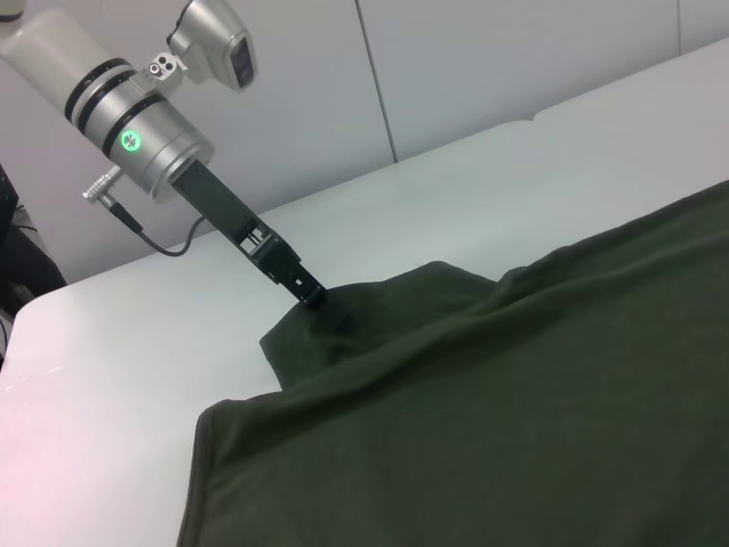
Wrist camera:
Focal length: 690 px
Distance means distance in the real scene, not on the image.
[request] The point at (486, 349) to the point at (469, 143), how far? Tell me briefly.
[reply] Just about 15.8 inches.
[request] depth of the point at (689, 396)
Tell me briefly.
[reply] I'd estimate 14.6 inches.
[request] how far away is the point at (234, 304) from the camera in this shot
Tell me briefly.
[reply] The camera is 23.7 inches from the point at (234, 304).
[request] What depth does the camera see the point at (486, 349) at? Tell me briefly.
[reply] I'd say 17.4 inches.
[request] Tell me the distance between the camera and the point at (386, 329). Tell me briefly.
[reply] 19.5 inches, roughly.
